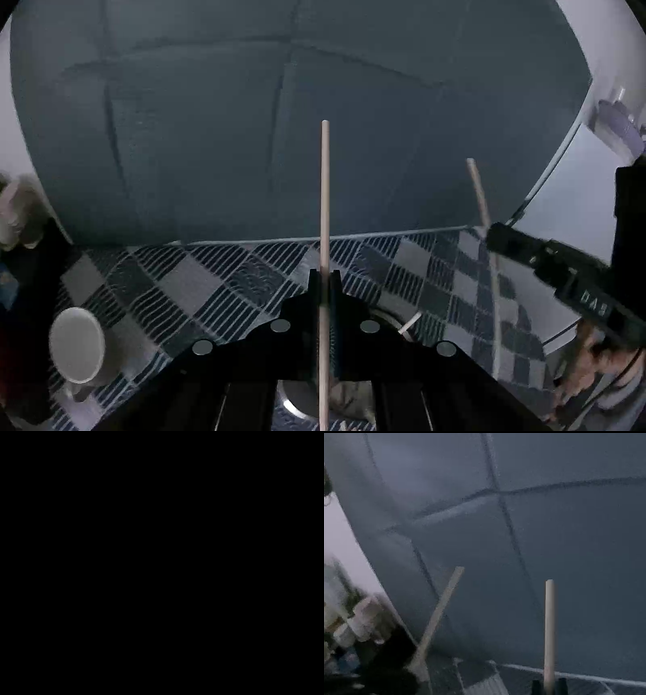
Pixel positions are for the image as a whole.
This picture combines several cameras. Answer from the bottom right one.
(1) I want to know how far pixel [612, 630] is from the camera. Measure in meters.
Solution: Approx. 0.323 m.
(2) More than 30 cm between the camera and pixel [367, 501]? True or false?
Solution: True.
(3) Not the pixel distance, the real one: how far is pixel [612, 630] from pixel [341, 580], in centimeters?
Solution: Approx. 68.6 cm.
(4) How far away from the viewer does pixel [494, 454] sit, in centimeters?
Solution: Approx. 29.0 cm.
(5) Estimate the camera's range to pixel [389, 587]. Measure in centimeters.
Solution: Approx. 57.7 cm.
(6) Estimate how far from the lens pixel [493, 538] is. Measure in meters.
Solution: Approx. 0.351 m.
